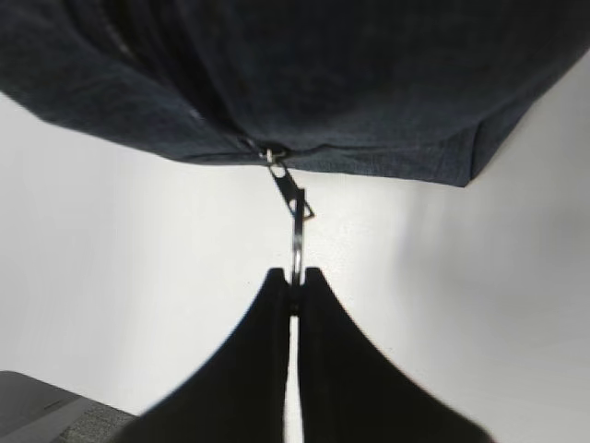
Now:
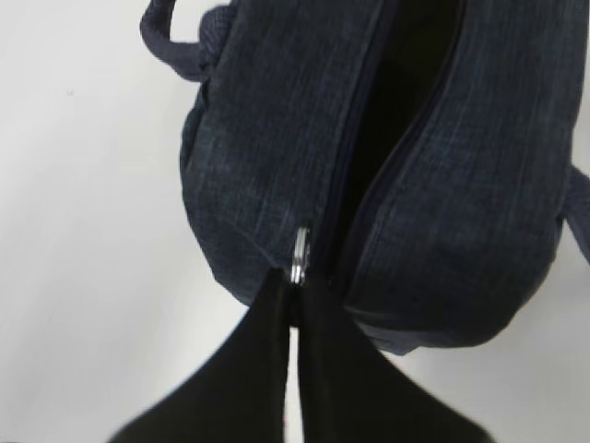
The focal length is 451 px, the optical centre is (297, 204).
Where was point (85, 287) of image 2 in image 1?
[16, 200]
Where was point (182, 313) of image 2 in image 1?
[141, 210]
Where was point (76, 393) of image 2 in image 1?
[45, 334]
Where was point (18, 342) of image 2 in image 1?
out of view
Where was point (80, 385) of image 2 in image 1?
[47, 323]
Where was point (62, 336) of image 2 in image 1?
[9, 267]
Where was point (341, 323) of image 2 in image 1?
on the gripper
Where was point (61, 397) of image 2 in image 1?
[30, 340]
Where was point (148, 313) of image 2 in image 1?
[100, 218]
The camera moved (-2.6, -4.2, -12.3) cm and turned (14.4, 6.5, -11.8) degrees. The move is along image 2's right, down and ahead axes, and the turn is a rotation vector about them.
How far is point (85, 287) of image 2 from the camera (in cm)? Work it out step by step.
Same point in image 1: (16, 200)
Lens distortion: small
Corrected for the turn = (16, 200) rotated by (-14.4, -6.5, 11.8) degrees = (-70, 249)
Shift in x = -70 - 85 = -155 px
Pixels from centre = -70 - 297 = -367 px
Depth = (focal length · move right - pixels from centre · move ahead) / shift = (451 · (-2.6) - (-367) · (-12.3)) / (-155) = (-1172.6 - 4514.1) / (-155) = -5686.7 / (-155) = 36.7 cm
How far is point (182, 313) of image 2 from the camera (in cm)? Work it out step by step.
Same point in image 1: (141, 210)
Lens distortion: small
Corrected for the turn = (141, 210) rotated by (-14.4, -6.5, 11.8) degrees = (66, 288)
Shift in x = 66 - 182 = -116 px
Pixels from centre = 66 - 297 = -231 px
Depth = (focal length · move right - pixels from centre · move ahead) / shift = (451 · (-2.6) - (-231) · (-12.3)) / (-116) = (-1172.6 - 2841.3) / (-116) = -4013.9 / (-116) = 34.6 cm
